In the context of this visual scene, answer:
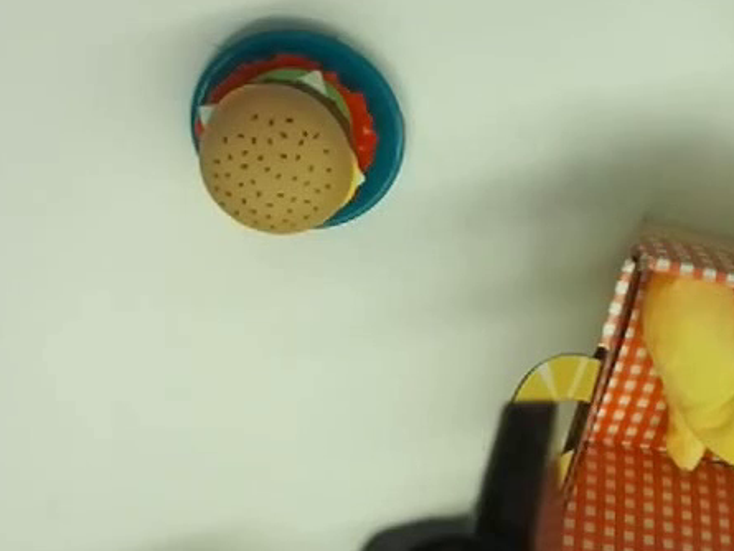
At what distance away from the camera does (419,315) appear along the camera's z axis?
2.114 feet

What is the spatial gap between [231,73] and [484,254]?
15.0 centimetres

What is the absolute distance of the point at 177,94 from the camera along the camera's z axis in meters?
0.607

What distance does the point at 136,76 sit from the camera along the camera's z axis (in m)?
0.606

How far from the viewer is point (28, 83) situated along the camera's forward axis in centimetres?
61.4

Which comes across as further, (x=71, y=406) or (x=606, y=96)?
(x=71, y=406)

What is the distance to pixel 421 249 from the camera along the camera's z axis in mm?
628

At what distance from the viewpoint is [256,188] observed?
0.554m

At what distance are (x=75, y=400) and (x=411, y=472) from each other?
18.0 cm

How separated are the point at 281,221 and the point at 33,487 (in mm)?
250

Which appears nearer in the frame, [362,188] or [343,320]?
[362,188]

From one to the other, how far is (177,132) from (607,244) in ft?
0.709

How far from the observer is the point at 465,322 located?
64.3 centimetres

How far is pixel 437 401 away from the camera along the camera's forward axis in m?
0.667

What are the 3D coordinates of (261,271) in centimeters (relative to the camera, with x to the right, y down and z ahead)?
(-5.1, -0.2, 64.3)

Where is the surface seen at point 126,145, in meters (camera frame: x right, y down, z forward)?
(-0.111, -0.062, 0.622)

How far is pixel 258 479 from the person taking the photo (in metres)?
0.700

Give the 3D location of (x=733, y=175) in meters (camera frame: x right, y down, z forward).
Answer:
(0.183, -0.051, 0.590)

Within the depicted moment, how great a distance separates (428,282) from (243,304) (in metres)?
0.095

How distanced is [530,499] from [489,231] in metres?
0.496
